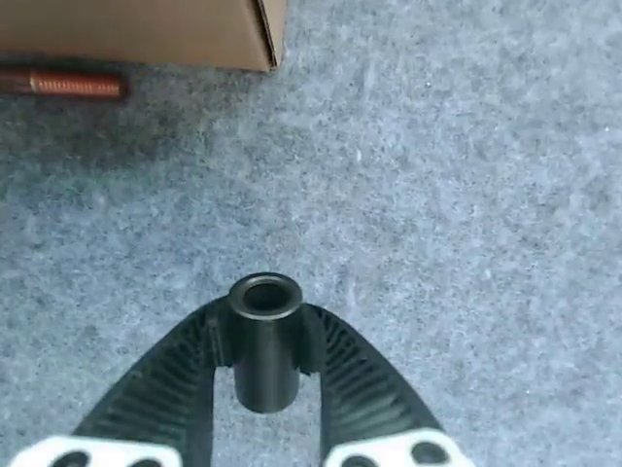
Relative to the camera, the point at (598, 412) sits at a depth of 6 inches.
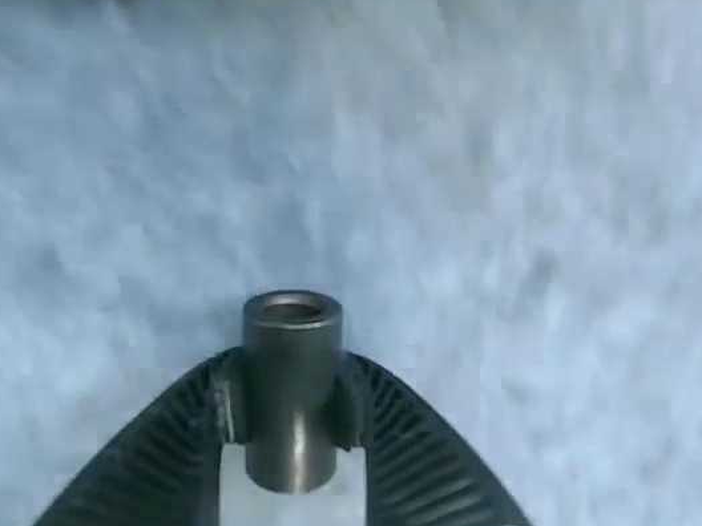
Relative to the camera, the dark sleeve @ (293, 328) sits at a depth of 4 inches.
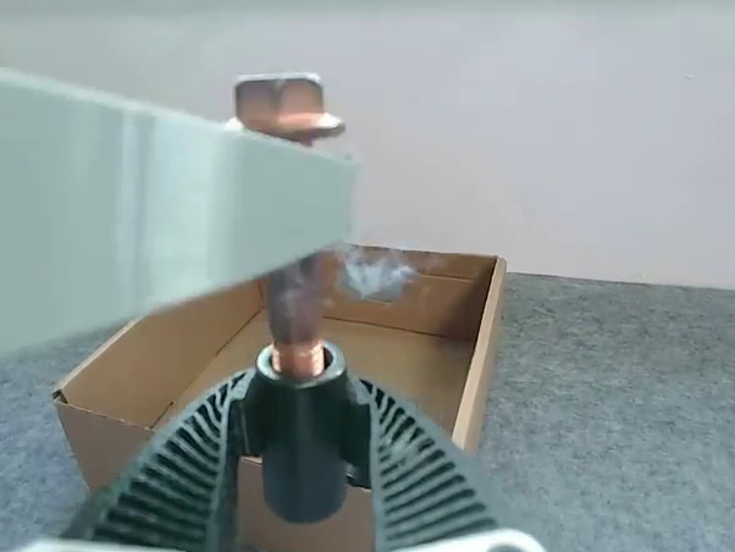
Relative to the camera, the point at (724, 271) sits at a depth of 16 inches.
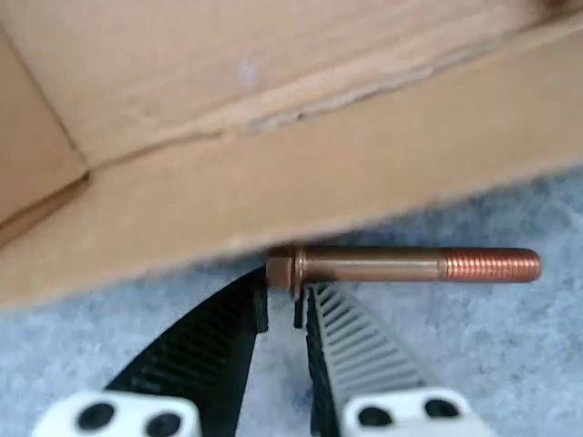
Relative to the camera, the bolt @ (401, 266) sits at a depth of 4 inches.
